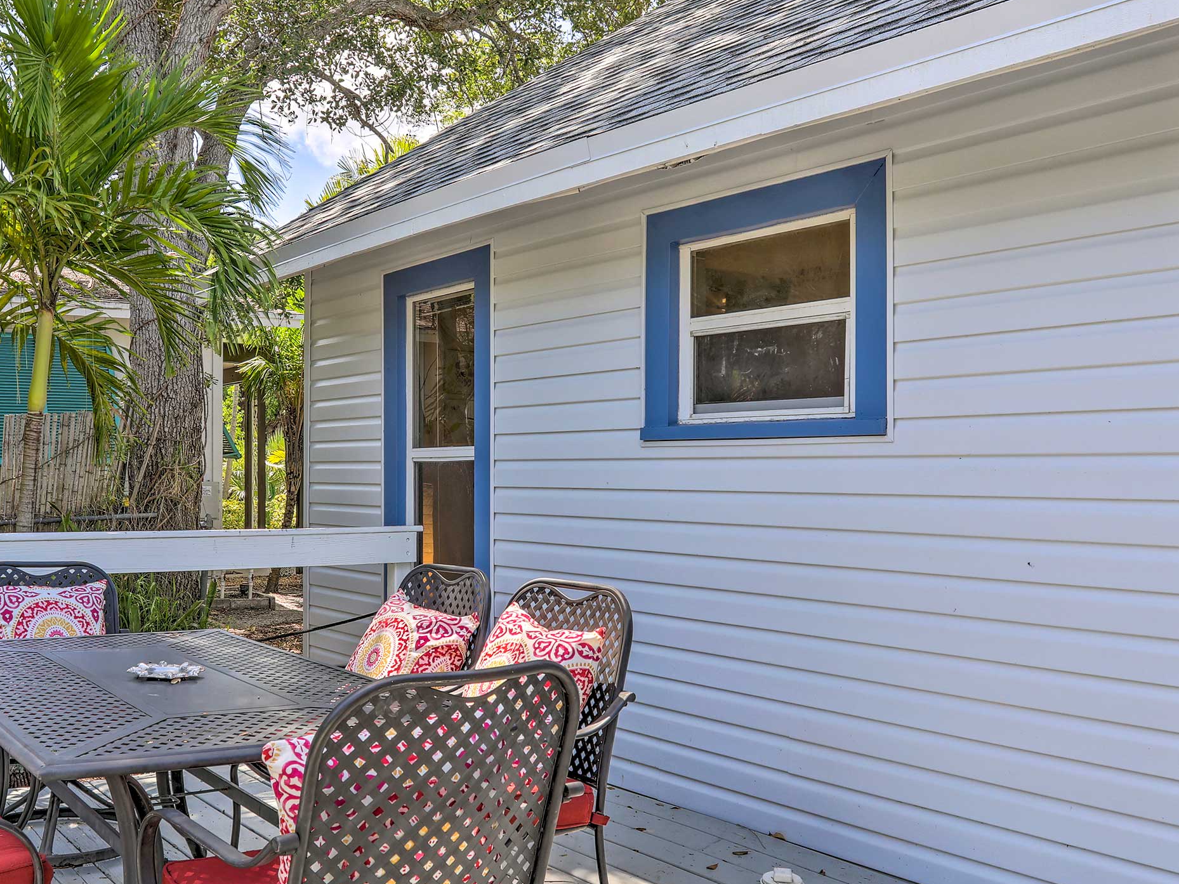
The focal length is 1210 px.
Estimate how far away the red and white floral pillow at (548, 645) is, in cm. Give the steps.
Edges: (487, 639), (600, 673)
Actual size ≈ 31.9 cm
Size in the image = sqrt((600 - 487)^2 + (673 - 639)^2) = 118 px
Depth = focal length * actual size / size in the image = 1210 * 31.9 / 118 = 327.1 cm
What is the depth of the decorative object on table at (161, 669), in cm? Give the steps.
Edges: (129, 669), (202, 673)
Actual size ≈ 20.1 cm
Size in the image = sqrt((202 - 129)^2 + (673 - 669)^2) = 73 px
Depth = focal length * actual size / size in the image = 1210 * 20.1 / 73 = 333.2 cm
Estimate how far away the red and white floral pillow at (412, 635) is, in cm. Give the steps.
Edges: (365, 630), (466, 661)
Actual size ≈ 29.3 cm
Size in the image = sqrt((466 - 365)^2 + (661 - 630)^2) = 106 px
Depth = focal length * actual size / size in the image = 1210 * 29.3 / 106 = 334.5 cm
